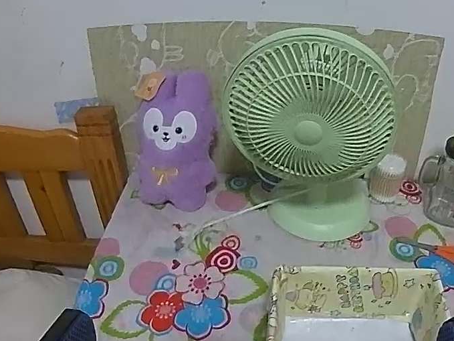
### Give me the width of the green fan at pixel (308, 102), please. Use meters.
around 0.213 m

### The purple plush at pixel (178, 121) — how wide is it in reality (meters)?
around 0.118 m

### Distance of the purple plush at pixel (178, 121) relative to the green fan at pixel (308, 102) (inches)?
around 10.1 in

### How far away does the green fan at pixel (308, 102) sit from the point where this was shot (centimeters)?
around 44.7 cm

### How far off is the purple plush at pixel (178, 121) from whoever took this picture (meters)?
around 0.627 m

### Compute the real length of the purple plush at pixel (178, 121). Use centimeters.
around 21.9 cm

